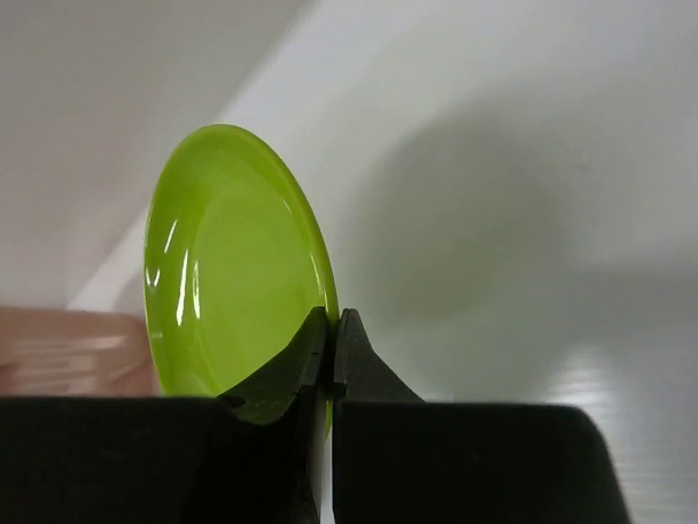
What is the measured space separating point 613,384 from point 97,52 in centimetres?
39.2

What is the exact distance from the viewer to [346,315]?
0.14 metres

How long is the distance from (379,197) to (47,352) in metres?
0.36

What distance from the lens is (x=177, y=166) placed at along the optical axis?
0.657 ft

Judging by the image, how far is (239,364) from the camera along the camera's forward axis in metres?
0.20

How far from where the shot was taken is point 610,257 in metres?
0.18

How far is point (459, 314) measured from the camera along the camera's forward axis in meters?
0.23

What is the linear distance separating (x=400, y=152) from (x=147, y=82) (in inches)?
9.33

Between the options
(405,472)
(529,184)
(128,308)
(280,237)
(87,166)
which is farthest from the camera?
(128,308)

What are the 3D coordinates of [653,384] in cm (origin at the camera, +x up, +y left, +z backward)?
(-4.6, -11.4, -16.6)

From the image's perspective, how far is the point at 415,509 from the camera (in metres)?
0.03

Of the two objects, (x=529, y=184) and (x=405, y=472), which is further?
(x=529, y=184)

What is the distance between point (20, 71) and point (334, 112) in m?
0.24

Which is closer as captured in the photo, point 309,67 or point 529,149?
point 529,149

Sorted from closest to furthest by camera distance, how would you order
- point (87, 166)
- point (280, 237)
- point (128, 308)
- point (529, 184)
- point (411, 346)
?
point (280, 237) < point (529, 184) < point (411, 346) < point (87, 166) < point (128, 308)

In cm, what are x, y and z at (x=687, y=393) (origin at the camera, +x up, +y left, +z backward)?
(-4.7, -12.1, -15.8)

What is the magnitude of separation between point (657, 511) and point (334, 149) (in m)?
0.26

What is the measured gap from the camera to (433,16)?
258 millimetres

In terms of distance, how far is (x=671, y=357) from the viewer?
16.2cm

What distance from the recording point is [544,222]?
0.661 ft

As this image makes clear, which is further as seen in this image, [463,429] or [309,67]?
[309,67]

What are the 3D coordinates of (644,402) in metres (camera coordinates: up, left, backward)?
(-0.053, -0.111, -0.167)

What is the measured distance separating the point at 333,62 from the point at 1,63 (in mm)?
244
